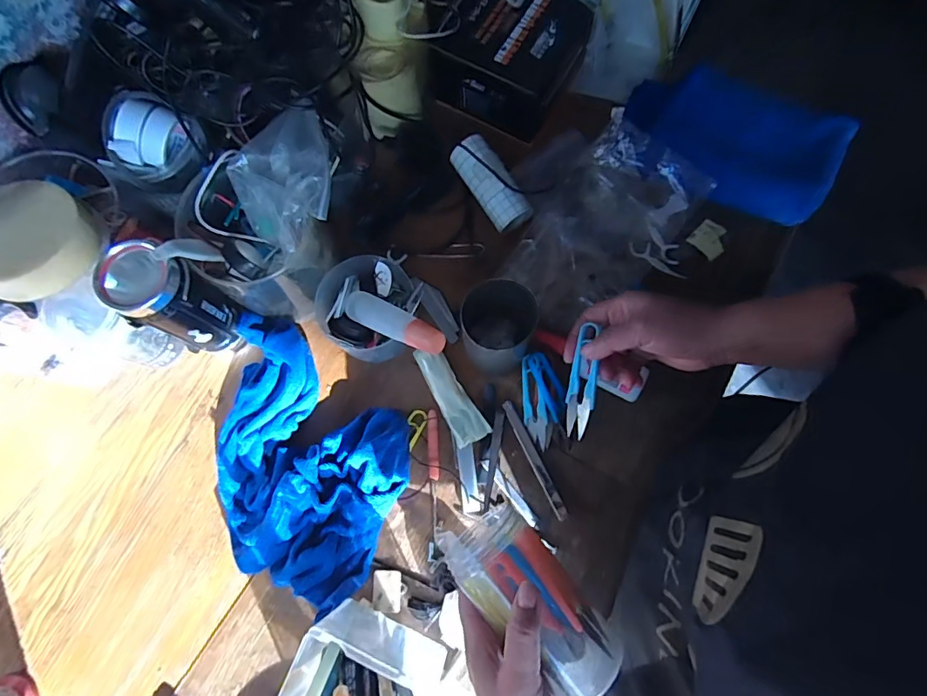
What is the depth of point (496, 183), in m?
0.510
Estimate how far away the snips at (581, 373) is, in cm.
41.5
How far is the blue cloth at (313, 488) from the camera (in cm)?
48.0
